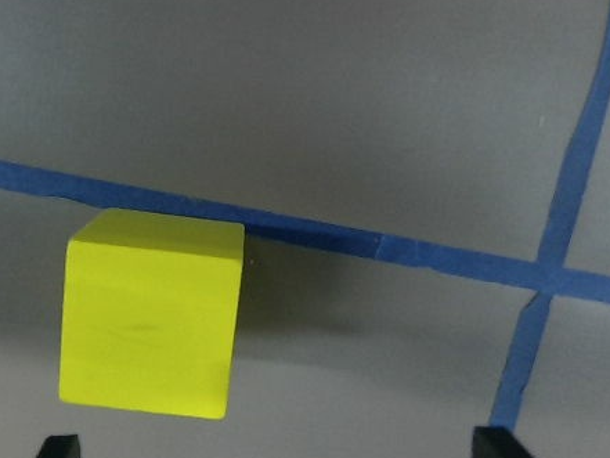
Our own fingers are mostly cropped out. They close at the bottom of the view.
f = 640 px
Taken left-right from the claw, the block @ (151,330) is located 0.033m left.
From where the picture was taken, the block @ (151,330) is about 0.184m away.
